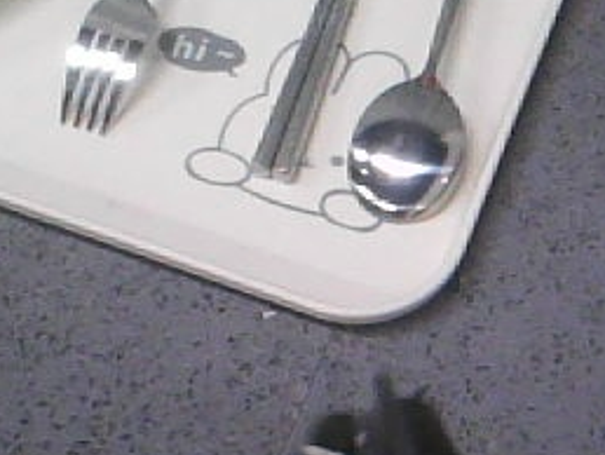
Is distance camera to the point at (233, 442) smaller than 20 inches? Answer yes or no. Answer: yes
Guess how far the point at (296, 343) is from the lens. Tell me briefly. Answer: 13.5 inches.
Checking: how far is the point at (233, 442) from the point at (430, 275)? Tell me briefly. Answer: Straight line: 3.0 inches.
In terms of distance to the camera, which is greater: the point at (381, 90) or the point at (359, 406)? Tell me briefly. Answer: That's the point at (381, 90).
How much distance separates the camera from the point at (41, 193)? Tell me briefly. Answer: 14.7 inches from the camera.
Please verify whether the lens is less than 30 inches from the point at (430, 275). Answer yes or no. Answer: yes
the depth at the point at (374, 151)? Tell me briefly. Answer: Depth: 14.7 inches.
